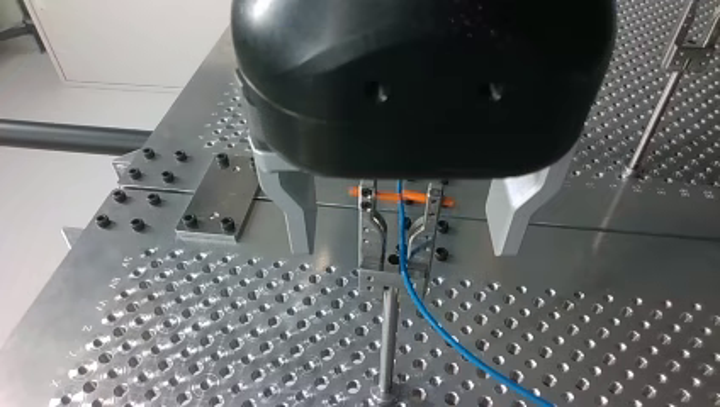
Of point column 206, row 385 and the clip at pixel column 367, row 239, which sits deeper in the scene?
Point column 206, row 385.
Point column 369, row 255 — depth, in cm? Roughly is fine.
23 cm.
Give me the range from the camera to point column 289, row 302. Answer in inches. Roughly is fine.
14 in.
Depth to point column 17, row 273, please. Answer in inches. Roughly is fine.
51 in.
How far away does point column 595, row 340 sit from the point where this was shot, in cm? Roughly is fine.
34 cm.
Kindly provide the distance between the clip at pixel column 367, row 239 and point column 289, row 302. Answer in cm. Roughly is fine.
16 cm.
